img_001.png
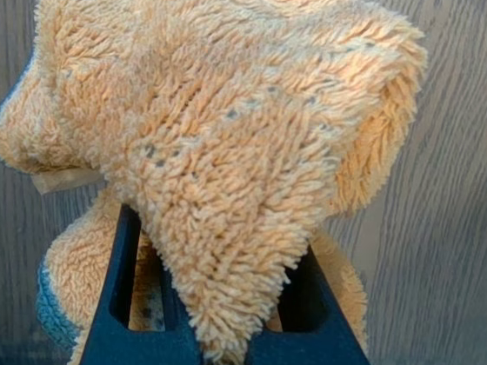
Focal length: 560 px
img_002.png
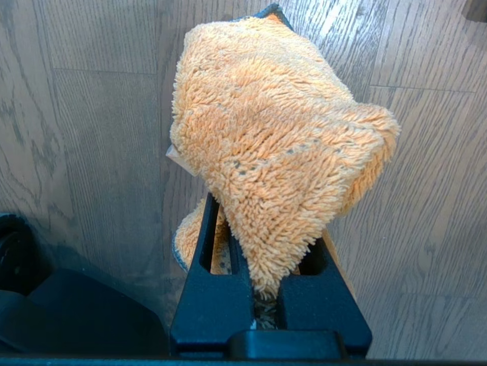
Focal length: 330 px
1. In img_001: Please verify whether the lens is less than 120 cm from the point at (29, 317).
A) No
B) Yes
B)
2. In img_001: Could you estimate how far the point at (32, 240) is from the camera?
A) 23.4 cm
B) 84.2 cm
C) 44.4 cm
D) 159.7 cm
C)
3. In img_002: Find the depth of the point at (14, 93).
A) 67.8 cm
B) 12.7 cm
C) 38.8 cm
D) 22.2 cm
C)
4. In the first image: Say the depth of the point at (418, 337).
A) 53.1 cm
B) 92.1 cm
A)
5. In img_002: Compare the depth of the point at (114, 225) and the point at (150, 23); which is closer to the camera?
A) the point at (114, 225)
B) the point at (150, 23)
B)
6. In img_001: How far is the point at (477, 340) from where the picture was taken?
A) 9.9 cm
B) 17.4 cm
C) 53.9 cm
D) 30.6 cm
C)
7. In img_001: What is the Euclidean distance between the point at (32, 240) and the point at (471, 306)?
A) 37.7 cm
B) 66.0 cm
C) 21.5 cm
A)
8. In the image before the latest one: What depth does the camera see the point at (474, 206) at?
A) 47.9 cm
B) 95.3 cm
A)
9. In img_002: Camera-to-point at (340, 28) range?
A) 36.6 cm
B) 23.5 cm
A)
